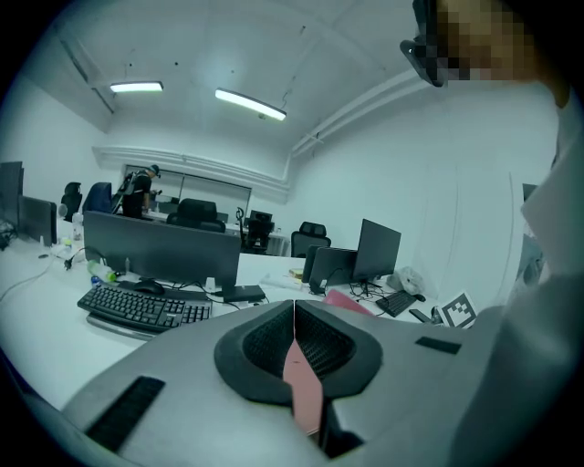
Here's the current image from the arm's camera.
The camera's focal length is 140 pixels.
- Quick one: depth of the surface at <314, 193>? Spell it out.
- Two hundred seventy-one centimetres
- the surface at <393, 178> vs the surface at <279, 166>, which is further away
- The surface at <279, 166>
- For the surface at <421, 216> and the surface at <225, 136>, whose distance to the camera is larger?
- The surface at <225, 136>
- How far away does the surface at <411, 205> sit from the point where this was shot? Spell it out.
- One hundred twelve centimetres
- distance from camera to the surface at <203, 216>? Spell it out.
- One hundred seven centimetres
